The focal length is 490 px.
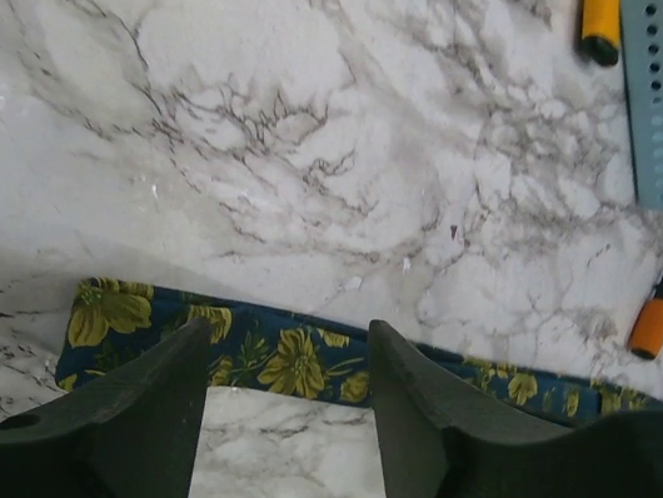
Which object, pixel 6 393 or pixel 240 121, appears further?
pixel 240 121

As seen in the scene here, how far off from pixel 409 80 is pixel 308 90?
71 millimetres

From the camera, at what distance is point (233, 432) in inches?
9.15

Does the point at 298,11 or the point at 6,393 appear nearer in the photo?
the point at 6,393

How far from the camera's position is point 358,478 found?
0.291m

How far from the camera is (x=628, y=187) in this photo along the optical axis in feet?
1.544

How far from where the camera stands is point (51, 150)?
0.565ft

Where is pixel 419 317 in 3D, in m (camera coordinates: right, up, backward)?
(0.055, -0.043, -0.308)

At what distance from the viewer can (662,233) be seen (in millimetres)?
538

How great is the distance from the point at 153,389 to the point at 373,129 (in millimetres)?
204

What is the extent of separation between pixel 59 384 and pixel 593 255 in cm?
43.3

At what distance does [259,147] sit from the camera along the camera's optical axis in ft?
0.737

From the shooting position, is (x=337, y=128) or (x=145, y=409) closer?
(x=145, y=409)

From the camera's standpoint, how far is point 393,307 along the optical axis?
292 millimetres

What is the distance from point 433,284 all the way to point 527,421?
0.787ft

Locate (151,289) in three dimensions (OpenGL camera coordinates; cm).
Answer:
(-7.3, -1.7, -19.6)

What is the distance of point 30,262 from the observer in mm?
171

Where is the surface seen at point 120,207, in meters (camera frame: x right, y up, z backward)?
(-0.083, 0.016, -0.189)

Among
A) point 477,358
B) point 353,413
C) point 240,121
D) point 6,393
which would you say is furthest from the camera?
point 477,358

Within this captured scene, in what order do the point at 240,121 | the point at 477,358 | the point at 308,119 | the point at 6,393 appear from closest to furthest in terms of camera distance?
the point at 6,393 → the point at 240,121 → the point at 308,119 → the point at 477,358

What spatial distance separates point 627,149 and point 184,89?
1.383 ft

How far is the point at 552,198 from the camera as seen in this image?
1.275 ft

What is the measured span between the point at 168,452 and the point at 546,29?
1.217 ft
